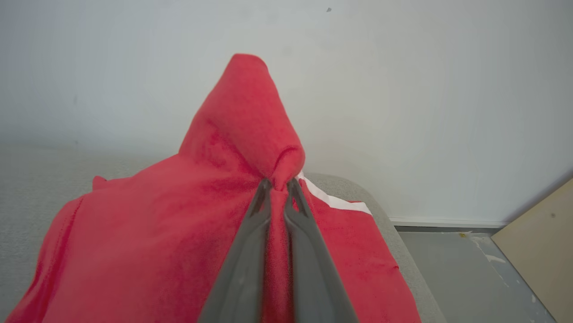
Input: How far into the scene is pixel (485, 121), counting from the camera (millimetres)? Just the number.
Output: 449
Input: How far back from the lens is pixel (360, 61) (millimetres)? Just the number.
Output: 352
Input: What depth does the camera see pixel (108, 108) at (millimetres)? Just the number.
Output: 358
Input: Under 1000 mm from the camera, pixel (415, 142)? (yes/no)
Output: yes
